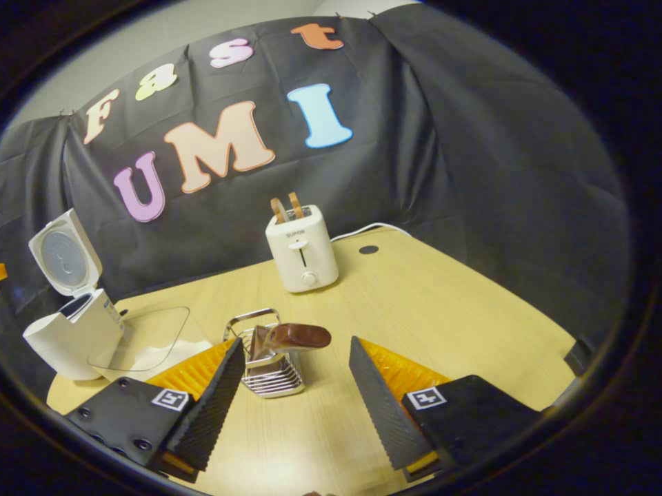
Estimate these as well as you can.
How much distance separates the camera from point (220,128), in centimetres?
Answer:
60.8 centimetres
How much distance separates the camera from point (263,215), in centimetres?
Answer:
73.3 centimetres
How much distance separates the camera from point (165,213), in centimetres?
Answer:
65.3 centimetres
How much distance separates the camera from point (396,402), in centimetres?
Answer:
6.9 centimetres
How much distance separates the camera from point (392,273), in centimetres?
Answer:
47.6 centimetres
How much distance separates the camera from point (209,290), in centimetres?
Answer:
57.9 centimetres
